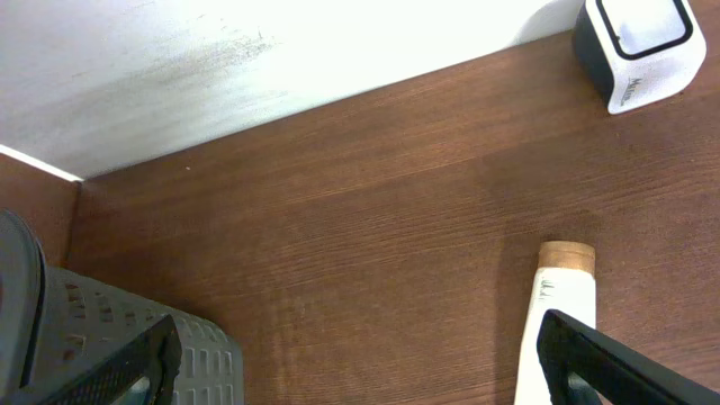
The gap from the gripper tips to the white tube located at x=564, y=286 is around 305 mm.
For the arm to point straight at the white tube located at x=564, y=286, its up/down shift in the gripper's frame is 142 mm down.
